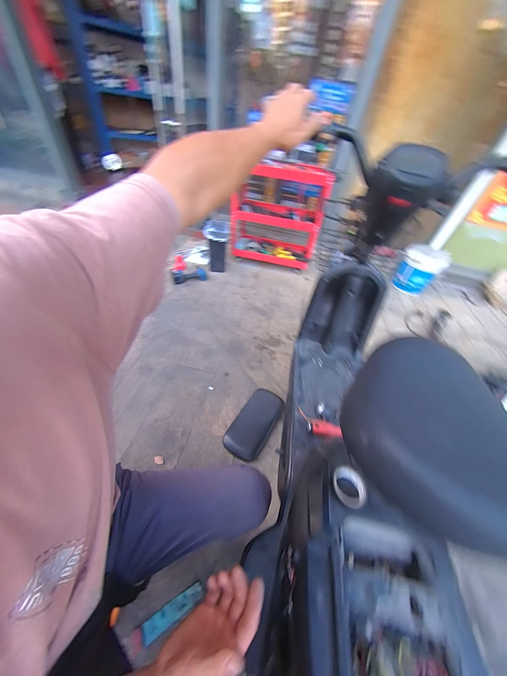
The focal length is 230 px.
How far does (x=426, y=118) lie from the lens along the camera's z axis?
1.567m

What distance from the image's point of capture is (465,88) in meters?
1.482

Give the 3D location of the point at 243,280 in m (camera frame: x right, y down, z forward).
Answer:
(-0.076, -0.437, 1.731)

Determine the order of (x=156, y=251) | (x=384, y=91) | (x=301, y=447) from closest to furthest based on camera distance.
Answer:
(x=156, y=251)
(x=301, y=447)
(x=384, y=91)

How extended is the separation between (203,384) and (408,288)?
5.687ft

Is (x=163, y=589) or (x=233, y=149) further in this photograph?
(x=163, y=589)

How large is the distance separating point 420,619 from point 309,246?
6.625ft

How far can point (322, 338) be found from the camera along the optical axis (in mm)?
919

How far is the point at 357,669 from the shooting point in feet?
0.895

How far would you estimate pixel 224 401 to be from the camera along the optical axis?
3.396 ft

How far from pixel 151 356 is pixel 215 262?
0.930m

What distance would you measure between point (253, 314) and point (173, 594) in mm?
1233

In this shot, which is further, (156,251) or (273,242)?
(273,242)

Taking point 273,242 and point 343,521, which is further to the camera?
point 273,242

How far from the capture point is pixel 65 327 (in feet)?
0.632

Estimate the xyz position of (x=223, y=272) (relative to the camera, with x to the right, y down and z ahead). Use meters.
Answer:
(-0.236, -0.512, 1.787)

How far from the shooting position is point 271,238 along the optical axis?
2007mm

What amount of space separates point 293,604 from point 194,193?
55.0 cm

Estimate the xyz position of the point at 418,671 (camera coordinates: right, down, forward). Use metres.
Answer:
(0.186, 0.375, 0.258)

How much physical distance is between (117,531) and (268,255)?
1.833 metres

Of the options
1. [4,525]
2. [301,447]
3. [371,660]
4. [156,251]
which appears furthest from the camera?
[301,447]

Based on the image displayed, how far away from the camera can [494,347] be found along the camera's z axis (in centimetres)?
147.0

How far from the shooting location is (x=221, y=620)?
0.993 ft
